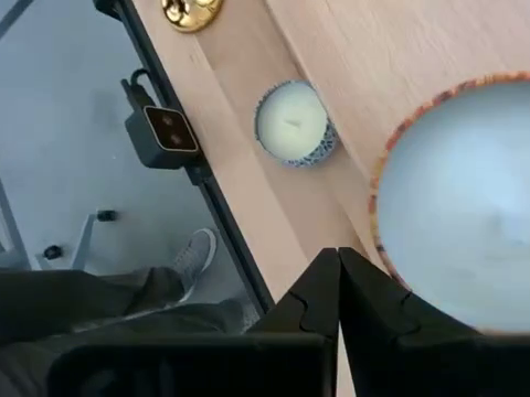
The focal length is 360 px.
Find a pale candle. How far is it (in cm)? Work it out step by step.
Pixel: (295, 133)
Edge pixels: (273, 88), (311, 164)
Size in pixels = √((311 - 273)² + (164 - 88)²) = 85 px
Real size ≈ 6.3 cm
Distance = focal length × real size / size in pixels = 360 × 6.3 / 85 = 26.7 cm
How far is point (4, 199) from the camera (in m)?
1.772
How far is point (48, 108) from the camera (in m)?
1.618
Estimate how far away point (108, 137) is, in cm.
148.1
